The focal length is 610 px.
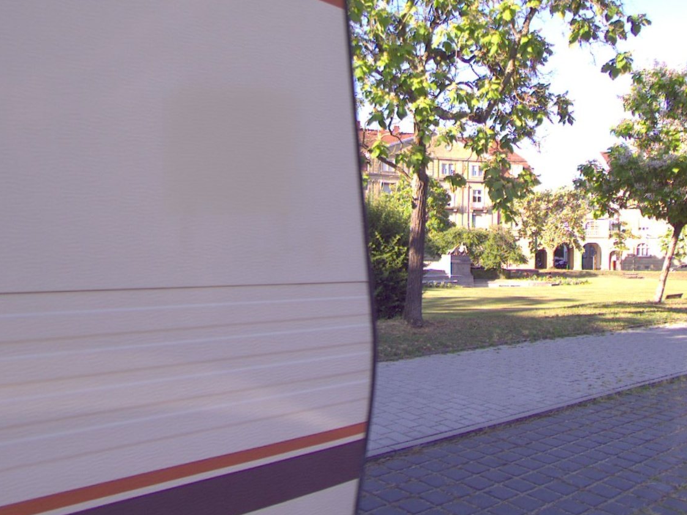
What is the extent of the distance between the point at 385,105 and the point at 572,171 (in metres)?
16.9

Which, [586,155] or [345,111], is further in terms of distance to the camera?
[586,155]

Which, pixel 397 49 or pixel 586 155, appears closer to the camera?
pixel 397 49

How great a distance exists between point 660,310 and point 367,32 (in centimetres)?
1475

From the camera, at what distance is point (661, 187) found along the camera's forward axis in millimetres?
14184

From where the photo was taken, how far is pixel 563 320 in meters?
11.6

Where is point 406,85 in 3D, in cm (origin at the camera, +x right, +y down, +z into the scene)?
(17, -42, 154)

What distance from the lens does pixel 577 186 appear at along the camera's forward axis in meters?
16.7

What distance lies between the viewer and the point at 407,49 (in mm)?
1463

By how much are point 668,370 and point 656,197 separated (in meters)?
7.75

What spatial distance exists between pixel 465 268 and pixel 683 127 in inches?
2115

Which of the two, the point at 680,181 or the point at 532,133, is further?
the point at 680,181

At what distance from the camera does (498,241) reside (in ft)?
233

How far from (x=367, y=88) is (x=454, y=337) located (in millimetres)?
8142

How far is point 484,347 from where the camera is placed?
9.09 meters

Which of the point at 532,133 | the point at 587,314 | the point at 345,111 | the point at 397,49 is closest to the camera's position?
the point at 397,49

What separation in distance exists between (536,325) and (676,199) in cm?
669

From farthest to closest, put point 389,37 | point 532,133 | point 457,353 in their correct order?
1. point 532,133
2. point 457,353
3. point 389,37

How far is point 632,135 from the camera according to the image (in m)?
16.9

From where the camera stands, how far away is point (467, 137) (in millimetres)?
8827

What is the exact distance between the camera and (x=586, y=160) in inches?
622

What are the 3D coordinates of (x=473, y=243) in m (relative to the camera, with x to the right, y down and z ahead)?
(15.30, -1.62, 69.78)

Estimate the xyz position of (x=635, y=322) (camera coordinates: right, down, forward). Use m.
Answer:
(6.16, 1.32, 12.31)
